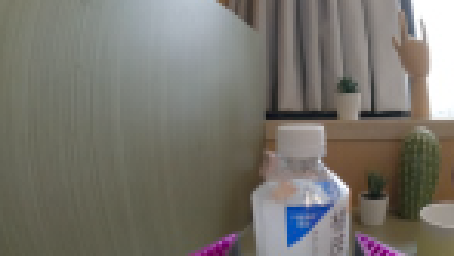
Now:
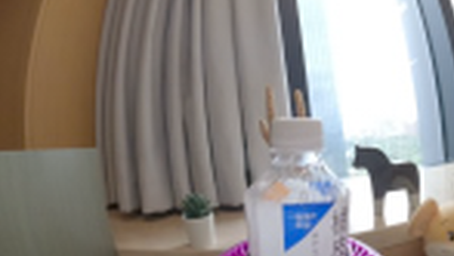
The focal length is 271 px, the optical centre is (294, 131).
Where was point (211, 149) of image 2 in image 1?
[342, 64]
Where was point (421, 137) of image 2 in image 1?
out of view
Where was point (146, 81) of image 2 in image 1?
[289, 6]
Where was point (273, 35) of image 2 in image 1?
out of view
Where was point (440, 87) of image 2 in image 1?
out of view
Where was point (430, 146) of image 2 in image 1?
out of view
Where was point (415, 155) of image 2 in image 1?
out of view
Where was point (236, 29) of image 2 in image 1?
out of view
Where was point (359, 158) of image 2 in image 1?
out of view
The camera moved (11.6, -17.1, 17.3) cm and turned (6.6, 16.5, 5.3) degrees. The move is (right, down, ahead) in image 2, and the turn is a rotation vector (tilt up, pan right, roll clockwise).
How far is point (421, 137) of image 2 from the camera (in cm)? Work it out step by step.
Same point in image 1: out of view, so can't triangulate
Depth ≈ 112.9 cm
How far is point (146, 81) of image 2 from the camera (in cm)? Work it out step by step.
Same point in image 1: (289, 6)
Lens distortion: too large to triangulate
Depth ≈ 65.9 cm
